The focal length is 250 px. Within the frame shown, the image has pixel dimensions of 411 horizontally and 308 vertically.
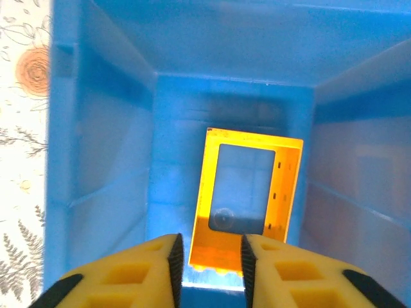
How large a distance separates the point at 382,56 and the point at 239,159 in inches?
4.37

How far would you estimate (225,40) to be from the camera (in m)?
0.127

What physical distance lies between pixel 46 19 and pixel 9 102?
0.073m

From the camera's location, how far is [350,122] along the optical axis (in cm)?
14.0

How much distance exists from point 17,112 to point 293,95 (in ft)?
0.732

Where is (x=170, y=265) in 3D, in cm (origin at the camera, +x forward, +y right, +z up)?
(7.2, -1.1, -3.2)

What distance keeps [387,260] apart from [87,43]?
0.494ft

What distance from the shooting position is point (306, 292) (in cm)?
5.7

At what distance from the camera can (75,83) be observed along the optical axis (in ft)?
0.309

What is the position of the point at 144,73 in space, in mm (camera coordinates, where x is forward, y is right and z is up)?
(167, -42, 54)

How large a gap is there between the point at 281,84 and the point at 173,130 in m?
0.090

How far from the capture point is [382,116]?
11.5 centimetres

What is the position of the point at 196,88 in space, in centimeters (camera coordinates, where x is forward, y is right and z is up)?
(19.4, -0.9, 5.1)

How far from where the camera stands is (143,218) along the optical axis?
0.199 meters

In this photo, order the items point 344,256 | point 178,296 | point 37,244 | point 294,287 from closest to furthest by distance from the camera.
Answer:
point 294,287, point 178,296, point 344,256, point 37,244

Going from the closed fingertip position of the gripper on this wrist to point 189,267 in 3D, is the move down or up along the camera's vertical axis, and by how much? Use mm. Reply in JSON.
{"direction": "down", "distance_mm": 59}

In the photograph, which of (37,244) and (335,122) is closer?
(335,122)

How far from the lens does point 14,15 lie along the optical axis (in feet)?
0.648

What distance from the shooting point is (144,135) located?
17.9 centimetres

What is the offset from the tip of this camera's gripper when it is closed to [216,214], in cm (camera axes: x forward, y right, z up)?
(10.7, 0.5, -1.4)

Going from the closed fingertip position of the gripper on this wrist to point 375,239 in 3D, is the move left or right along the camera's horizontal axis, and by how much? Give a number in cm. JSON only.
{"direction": "right", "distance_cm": 7.4}

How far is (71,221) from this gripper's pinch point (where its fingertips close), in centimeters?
5.8

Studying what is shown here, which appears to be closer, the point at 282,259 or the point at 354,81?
the point at 282,259

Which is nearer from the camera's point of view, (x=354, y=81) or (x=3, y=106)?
(x=354, y=81)

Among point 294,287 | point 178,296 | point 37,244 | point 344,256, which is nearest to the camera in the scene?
point 294,287

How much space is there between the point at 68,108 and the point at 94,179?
3.6 centimetres

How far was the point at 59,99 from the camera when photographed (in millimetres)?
91
